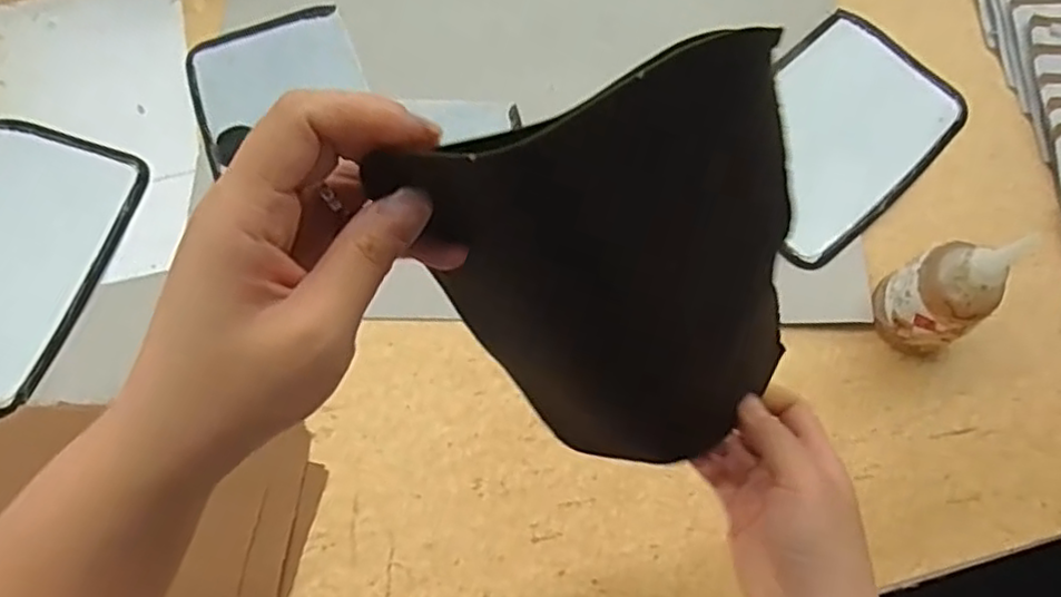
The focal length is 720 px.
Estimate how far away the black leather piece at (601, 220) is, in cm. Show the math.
Edges: (668, 47), (668, 465)
Physical size ≈ 17.2 cm
Size in pixels = 465 - 47 = 418 px
Distance = focal length × physical size / size in pixels = 720 × 17.2 / 418 = 29.6 cm
